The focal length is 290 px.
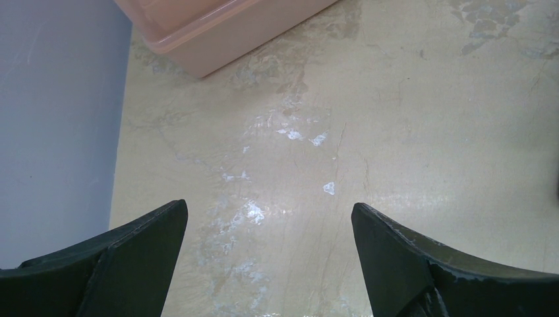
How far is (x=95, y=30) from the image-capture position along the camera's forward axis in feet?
1.47

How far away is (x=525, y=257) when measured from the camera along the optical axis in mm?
337

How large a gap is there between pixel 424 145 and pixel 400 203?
0.09 meters

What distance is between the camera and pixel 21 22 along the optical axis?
13.60 inches

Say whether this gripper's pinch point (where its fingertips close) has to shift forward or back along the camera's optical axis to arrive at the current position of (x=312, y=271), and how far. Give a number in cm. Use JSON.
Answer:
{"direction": "forward", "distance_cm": 22.6}

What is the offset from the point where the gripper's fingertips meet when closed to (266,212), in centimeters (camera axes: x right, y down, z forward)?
(-1.6, 4.9, 25.1)

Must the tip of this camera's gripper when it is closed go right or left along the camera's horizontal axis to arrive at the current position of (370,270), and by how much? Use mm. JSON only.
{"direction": "right", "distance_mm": 44}

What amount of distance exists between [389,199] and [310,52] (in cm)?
24.6

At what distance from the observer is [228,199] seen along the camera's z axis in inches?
16.21

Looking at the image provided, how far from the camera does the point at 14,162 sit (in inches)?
13.17

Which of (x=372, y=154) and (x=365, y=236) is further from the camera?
(x=372, y=154)

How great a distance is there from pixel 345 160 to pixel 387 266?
0.30m

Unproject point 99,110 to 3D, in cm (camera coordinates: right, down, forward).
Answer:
(-29.3, -7.9, 45.2)

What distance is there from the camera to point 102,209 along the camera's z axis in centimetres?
44.5

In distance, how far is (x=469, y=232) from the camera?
35.2cm

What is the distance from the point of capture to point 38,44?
14.33 inches

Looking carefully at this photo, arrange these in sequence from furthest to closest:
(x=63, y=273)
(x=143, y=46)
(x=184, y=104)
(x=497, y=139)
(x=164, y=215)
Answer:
(x=143, y=46), (x=184, y=104), (x=497, y=139), (x=164, y=215), (x=63, y=273)

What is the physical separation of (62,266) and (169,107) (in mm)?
428

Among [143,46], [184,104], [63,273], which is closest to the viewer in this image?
[63,273]

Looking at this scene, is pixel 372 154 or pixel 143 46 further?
pixel 143 46

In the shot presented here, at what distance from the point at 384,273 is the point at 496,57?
0.42m

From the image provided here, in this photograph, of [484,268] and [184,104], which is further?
[184,104]

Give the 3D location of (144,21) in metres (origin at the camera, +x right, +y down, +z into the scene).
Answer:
(-0.165, -0.164, 0.334)

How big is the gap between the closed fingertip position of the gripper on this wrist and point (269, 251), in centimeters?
26.0

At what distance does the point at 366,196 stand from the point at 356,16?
0.27 m

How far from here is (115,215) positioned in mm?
438

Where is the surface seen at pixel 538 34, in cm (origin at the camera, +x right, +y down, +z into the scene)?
(34.8, -17.0, 38.4)
